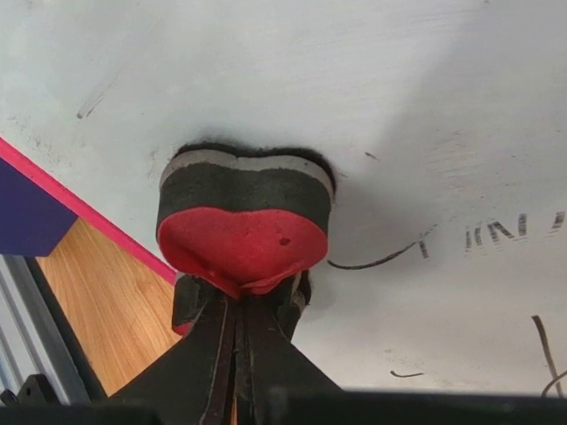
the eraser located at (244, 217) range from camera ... 0.126 m
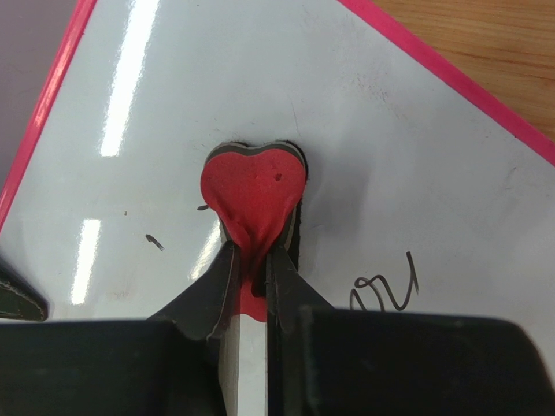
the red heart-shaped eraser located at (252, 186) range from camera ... 0.129 m
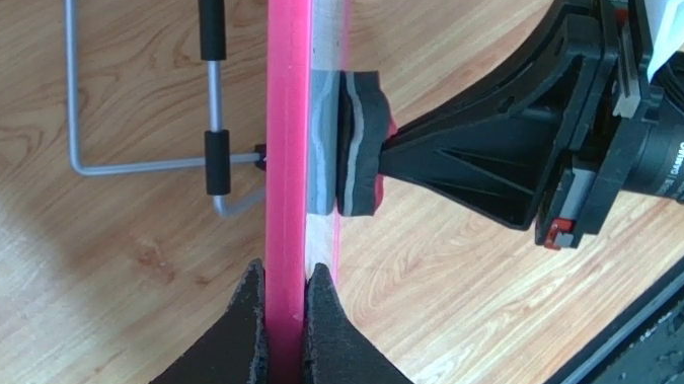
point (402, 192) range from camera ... 0.436 m
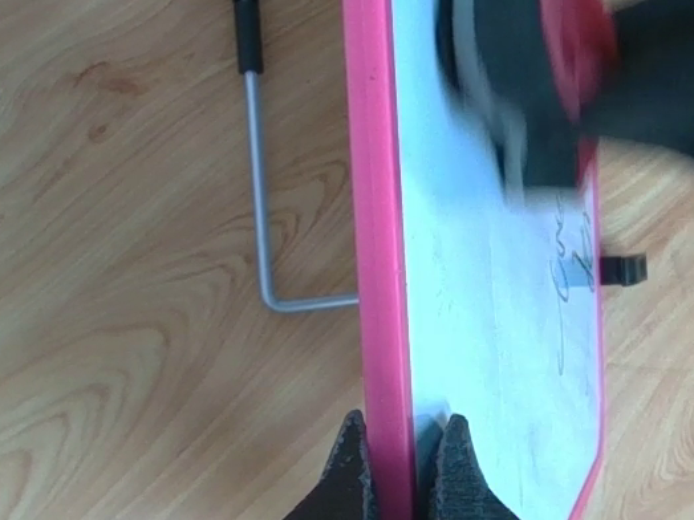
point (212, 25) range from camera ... 0.355 m
